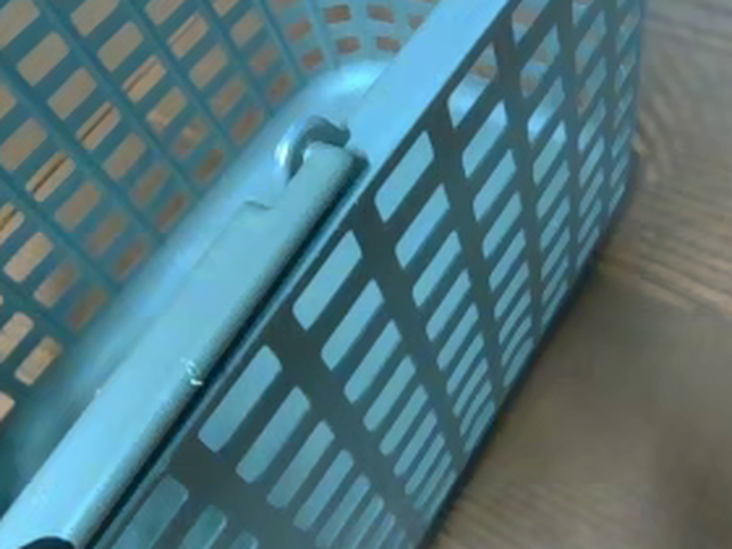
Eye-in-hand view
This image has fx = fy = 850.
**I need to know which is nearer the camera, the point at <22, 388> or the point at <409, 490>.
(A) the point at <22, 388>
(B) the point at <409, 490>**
(B) the point at <409, 490>

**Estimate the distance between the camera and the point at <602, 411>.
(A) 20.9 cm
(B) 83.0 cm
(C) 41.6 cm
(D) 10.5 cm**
(C) 41.6 cm

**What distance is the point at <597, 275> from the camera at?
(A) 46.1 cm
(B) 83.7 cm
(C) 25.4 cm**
(A) 46.1 cm

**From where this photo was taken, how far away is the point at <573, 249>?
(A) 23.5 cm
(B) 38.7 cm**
(B) 38.7 cm

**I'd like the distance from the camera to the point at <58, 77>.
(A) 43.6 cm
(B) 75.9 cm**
(A) 43.6 cm

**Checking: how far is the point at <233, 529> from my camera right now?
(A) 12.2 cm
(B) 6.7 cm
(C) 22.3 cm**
(C) 22.3 cm

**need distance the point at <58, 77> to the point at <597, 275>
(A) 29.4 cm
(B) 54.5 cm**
(A) 29.4 cm

